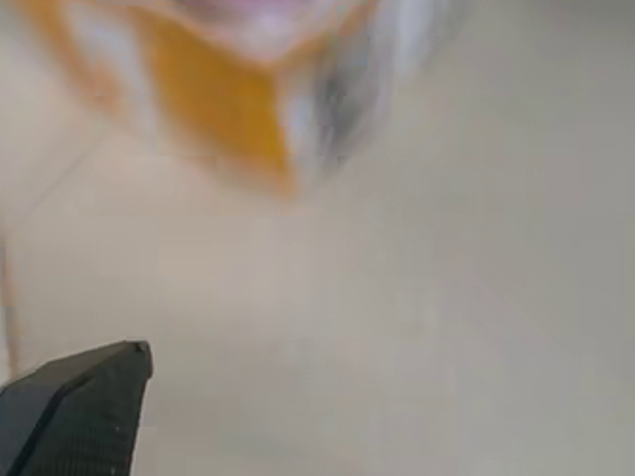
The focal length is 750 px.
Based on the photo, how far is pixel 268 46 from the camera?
25.5cm

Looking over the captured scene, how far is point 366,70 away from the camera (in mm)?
318

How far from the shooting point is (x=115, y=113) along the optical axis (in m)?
0.37

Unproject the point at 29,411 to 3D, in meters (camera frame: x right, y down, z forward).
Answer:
(-0.028, 0.017, 0.072)

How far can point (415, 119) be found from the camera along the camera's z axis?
34.5cm

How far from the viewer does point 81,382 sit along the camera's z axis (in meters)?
0.08

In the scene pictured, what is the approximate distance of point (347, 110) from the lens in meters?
0.33

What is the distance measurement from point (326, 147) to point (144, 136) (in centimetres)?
9.0

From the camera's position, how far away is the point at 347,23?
0.27 metres

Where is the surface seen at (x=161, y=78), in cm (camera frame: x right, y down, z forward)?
(-6.3, -6.4, 30.9)

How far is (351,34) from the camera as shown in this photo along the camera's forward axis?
11.23 inches

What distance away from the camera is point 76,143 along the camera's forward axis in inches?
14.13

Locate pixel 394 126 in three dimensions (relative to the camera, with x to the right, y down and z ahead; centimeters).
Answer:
(3.5, -5.0, 34.3)
